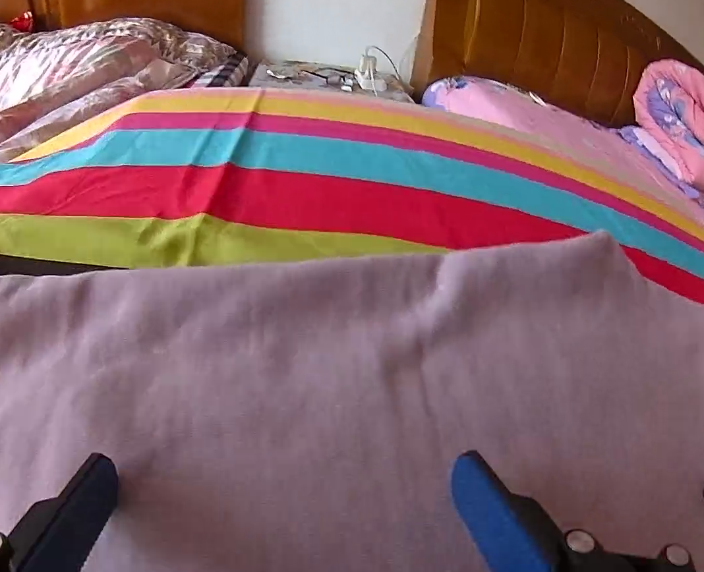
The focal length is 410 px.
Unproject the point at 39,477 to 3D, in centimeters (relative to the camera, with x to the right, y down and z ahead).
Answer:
(-9.7, 5.8, 8.9)

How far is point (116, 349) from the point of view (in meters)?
0.128

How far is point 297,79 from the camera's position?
1.119 m

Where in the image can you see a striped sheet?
(288, 188)

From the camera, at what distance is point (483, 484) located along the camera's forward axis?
0.093m

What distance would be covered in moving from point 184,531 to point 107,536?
0.079ft

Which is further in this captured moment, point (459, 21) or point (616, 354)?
point (459, 21)

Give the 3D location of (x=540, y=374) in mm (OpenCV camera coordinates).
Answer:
(88, 37, 170)

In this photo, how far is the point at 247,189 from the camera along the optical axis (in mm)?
238

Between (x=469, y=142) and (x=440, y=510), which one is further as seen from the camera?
(x=469, y=142)

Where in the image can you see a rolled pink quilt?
(703, 135)

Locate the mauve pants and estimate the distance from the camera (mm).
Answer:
[222,385], 132 mm

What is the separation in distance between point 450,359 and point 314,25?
1.450 m

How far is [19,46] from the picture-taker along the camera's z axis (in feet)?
2.674

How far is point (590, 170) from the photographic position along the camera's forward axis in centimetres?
42.3

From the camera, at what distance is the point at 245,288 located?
0.155m

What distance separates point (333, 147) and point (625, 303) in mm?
232

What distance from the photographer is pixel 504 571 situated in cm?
7.4

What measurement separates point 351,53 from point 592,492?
1.507 m

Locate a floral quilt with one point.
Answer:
(24, 82)

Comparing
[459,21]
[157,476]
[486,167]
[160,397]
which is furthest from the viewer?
[459,21]
